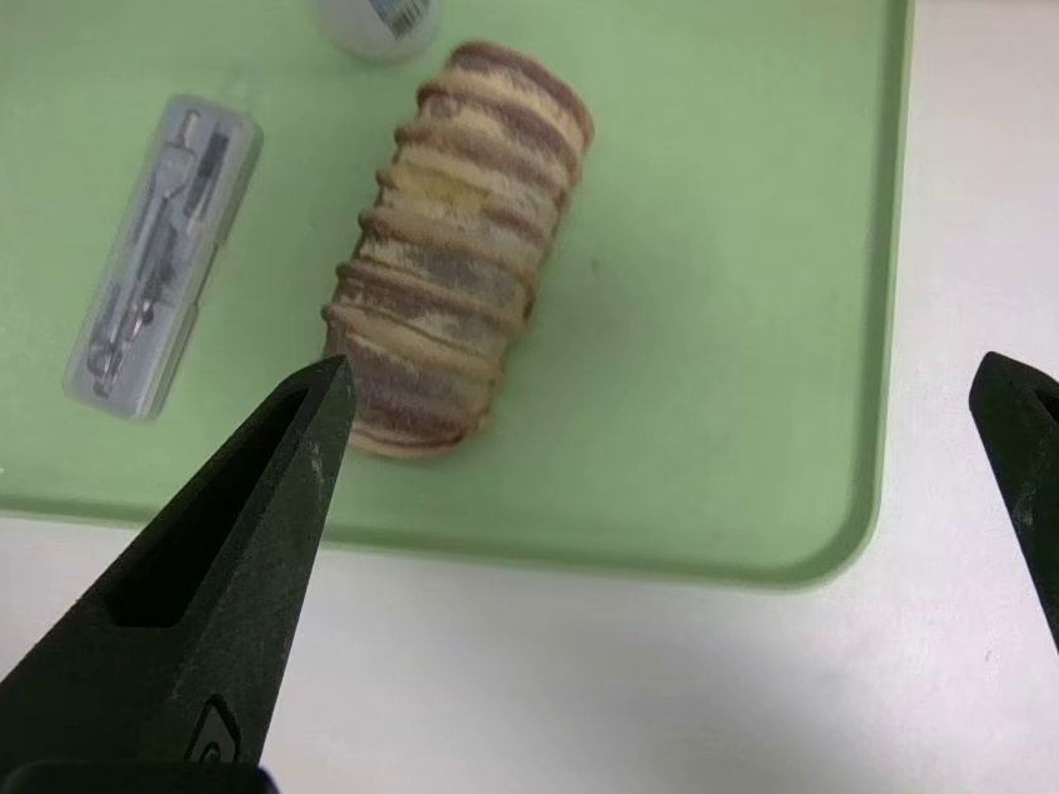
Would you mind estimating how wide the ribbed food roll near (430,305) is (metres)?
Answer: The ribbed food roll near (430,305): about 0.065 m.
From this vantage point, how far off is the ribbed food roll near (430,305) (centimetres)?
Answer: That's 26.9 cm.
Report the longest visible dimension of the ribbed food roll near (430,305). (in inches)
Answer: 5.7 in end to end.
